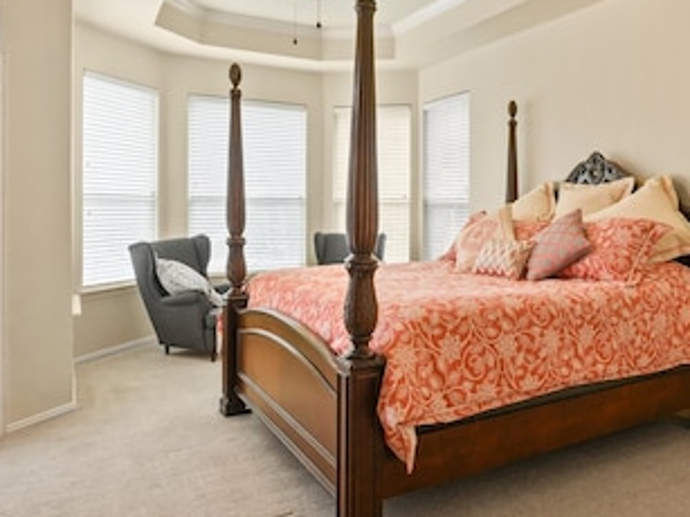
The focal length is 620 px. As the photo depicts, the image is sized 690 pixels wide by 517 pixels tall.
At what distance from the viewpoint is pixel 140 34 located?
563 cm

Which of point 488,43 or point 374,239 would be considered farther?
point 488,43

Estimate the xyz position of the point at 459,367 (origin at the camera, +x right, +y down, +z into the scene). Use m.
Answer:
(0.46, 0.42, 2.41)

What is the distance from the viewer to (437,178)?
20.1 feet

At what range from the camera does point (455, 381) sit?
7.88ft

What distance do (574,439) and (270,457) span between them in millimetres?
1539

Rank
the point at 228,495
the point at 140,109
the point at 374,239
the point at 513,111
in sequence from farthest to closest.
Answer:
the point at 140,109 → the point at 513,111 → the point at 228,495 → the point at 374,239

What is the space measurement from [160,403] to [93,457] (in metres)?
0.87

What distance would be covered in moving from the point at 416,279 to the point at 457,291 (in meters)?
0.63

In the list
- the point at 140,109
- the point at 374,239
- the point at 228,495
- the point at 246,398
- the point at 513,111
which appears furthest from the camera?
the point at 140,109

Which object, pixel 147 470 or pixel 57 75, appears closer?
pixel 147 470

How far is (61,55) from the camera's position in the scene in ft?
13.6

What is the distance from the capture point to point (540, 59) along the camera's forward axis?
14.9 ft

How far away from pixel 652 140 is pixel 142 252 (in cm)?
408

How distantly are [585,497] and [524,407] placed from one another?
0.52 m

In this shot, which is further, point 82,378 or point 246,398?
point 82,378

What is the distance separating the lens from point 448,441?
247 centimetres

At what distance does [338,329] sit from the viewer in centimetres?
261

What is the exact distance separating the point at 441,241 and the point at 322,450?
3738mm

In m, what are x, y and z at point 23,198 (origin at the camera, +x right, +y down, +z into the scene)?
(-1.76, -0.37, 4.02)

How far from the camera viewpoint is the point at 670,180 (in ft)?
11.3

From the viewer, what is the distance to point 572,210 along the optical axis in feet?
12.4

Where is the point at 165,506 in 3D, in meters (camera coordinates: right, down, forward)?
(-0.71, 1.03, 2.97)
